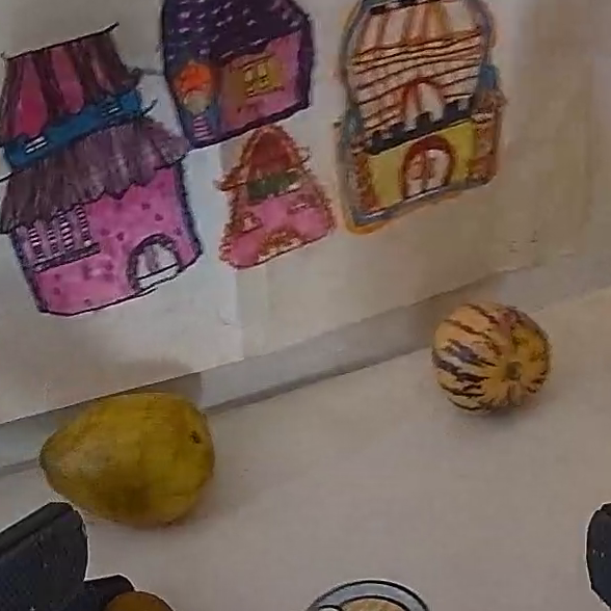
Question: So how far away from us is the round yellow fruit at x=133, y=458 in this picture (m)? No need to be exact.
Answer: Around 0.29 m.

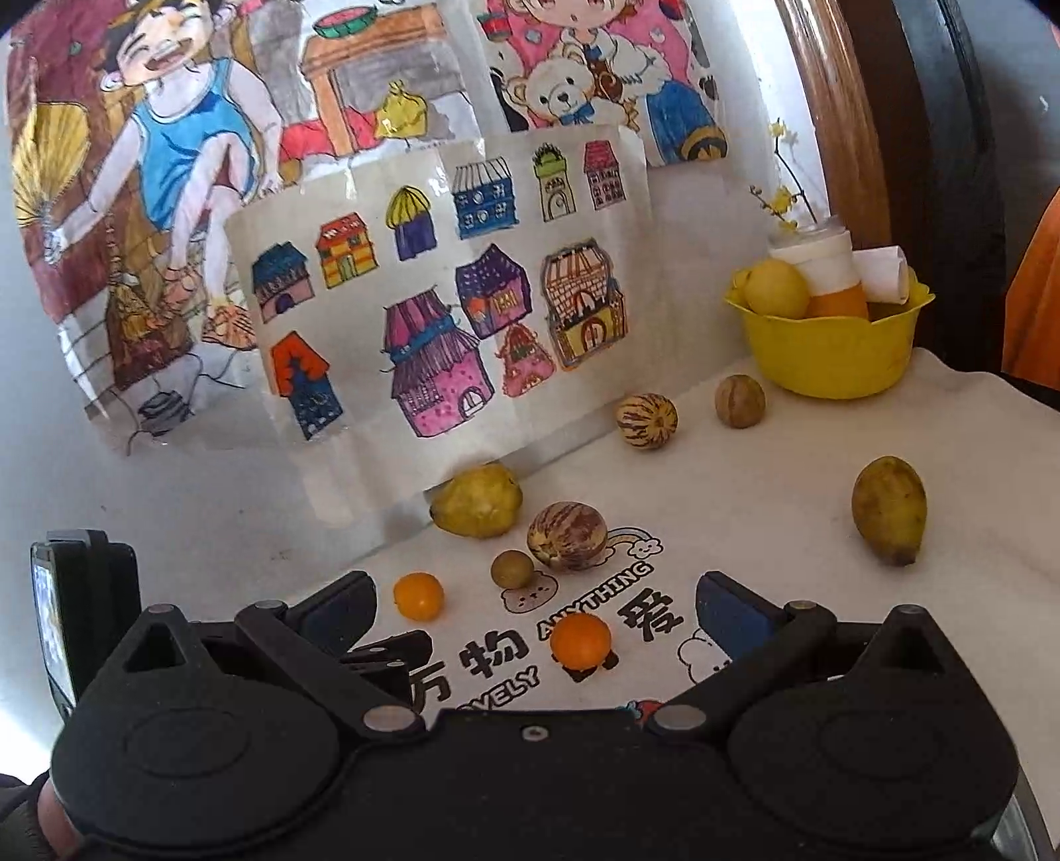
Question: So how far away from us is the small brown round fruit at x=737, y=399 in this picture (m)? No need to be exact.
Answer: Around 0.41 m.

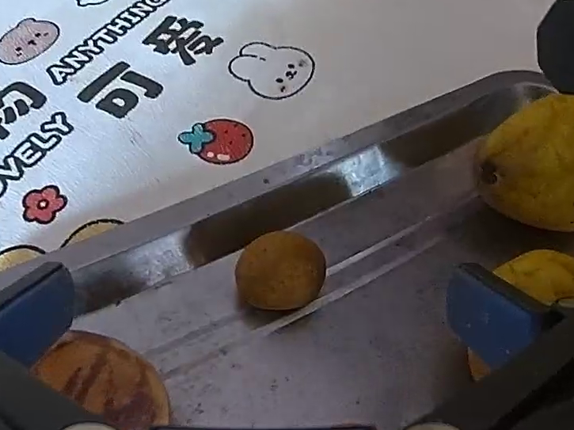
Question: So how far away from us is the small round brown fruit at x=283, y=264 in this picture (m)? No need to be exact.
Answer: Around 0.19 m.

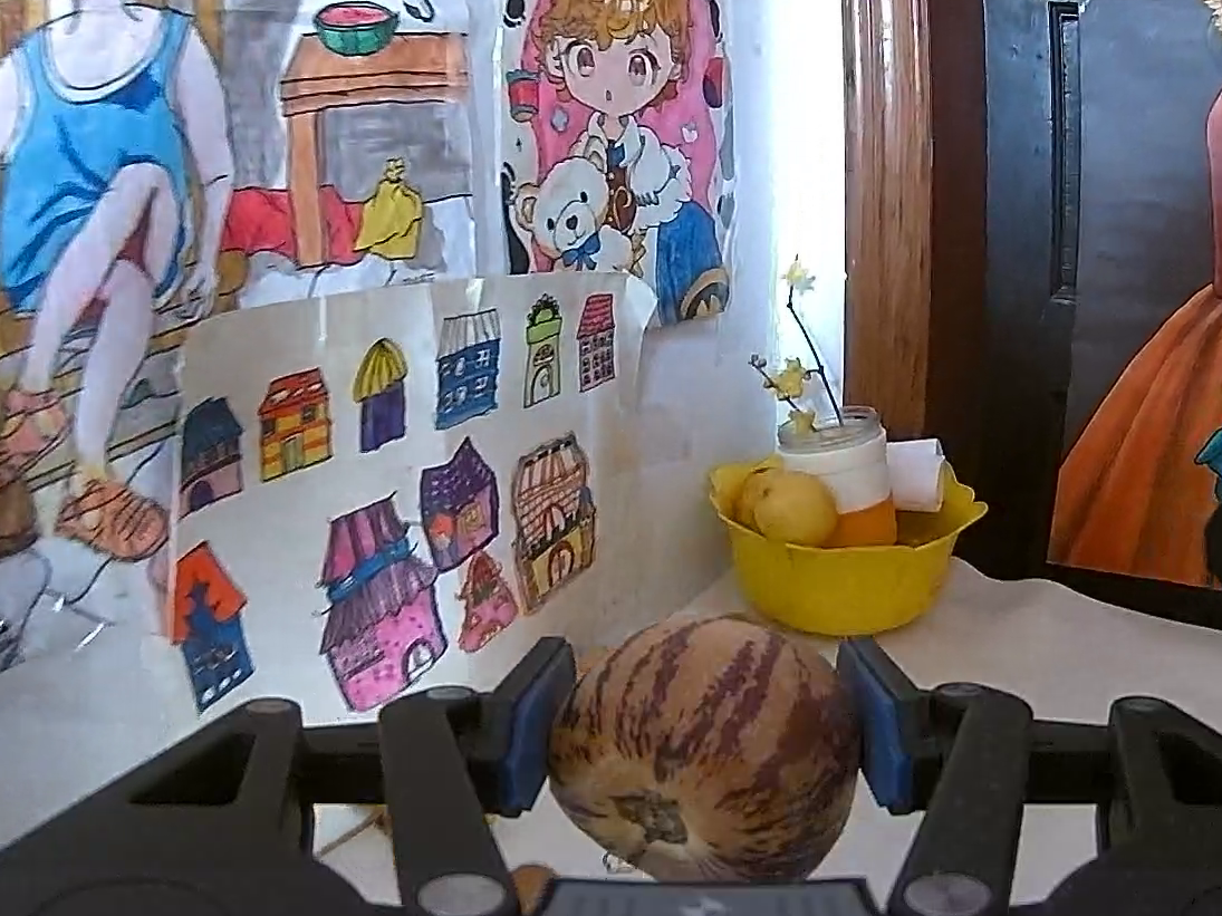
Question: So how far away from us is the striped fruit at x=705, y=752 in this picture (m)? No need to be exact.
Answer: Around 0.11 m.

